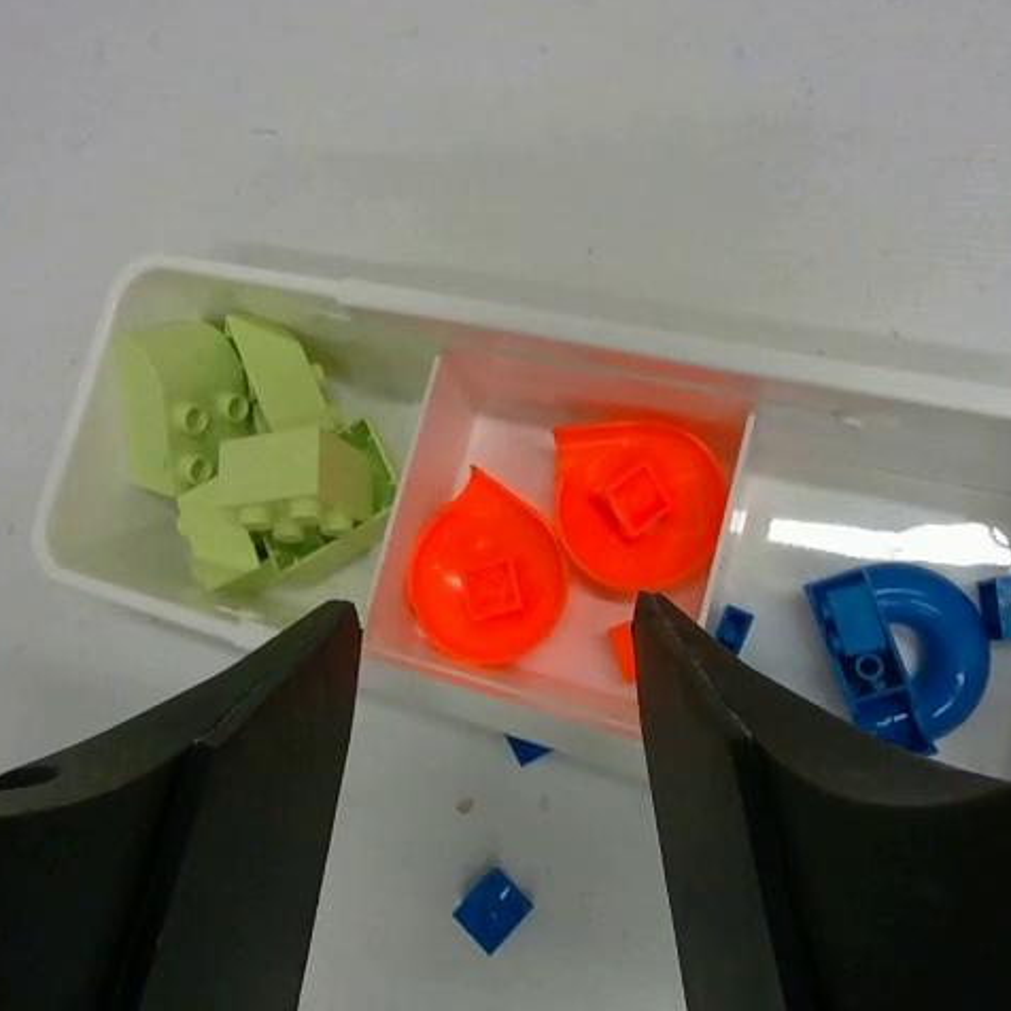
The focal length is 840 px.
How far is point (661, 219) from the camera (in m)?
0.27
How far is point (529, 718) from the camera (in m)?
0.20
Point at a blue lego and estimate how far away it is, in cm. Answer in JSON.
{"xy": [493, 905], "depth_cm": 23.9}
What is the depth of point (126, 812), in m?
0.06
